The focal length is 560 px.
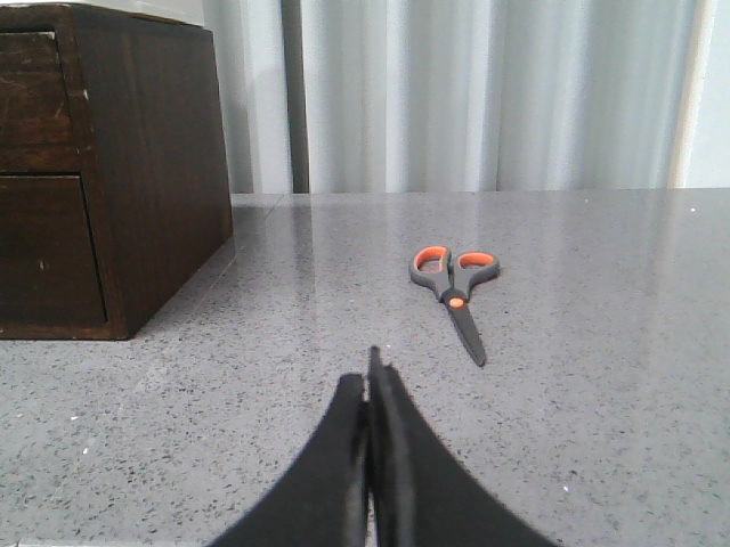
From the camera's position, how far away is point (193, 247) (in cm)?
49.7

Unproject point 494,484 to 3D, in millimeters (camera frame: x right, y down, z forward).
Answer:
(59, 99, 250)

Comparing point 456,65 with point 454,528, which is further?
point 456,65

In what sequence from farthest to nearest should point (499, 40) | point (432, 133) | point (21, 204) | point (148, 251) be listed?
point (432, 133) > point (499, 40) > point (148, 251) > point (21, 204)

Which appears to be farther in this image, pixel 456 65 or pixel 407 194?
pixel 407 194

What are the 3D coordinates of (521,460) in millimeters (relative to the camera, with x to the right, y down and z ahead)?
(75, 94, 264)

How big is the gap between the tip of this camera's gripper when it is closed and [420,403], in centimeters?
20.0

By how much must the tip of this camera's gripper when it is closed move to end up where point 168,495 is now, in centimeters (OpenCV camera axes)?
(-8.8, 7.1, 13.2)

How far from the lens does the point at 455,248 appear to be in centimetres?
56.2

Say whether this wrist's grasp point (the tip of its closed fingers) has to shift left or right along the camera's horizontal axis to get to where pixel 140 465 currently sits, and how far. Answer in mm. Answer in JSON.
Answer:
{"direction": "left", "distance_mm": 107}

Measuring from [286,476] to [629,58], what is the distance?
80.1 centimetres

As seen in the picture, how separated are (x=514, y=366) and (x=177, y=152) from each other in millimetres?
309

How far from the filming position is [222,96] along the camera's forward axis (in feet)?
2.512

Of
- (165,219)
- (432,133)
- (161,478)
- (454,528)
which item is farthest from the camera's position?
(432,133)

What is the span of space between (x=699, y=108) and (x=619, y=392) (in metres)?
0.585

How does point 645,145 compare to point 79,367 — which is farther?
point 645,145

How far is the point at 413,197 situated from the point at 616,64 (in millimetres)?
312

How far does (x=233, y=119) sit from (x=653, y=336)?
1.962 feet

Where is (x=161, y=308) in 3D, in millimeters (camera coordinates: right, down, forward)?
(-154, 37, 433)

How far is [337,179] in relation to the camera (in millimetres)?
803

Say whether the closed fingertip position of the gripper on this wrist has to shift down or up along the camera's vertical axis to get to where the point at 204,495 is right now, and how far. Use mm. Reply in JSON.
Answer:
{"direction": "down", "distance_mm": 71}

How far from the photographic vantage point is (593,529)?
226mm

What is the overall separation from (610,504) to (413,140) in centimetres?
60.4

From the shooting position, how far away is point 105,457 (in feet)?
0.893

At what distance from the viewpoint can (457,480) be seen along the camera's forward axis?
74 millimetres

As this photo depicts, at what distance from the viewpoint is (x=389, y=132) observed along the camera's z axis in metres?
0.767

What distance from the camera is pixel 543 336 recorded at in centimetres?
38.1
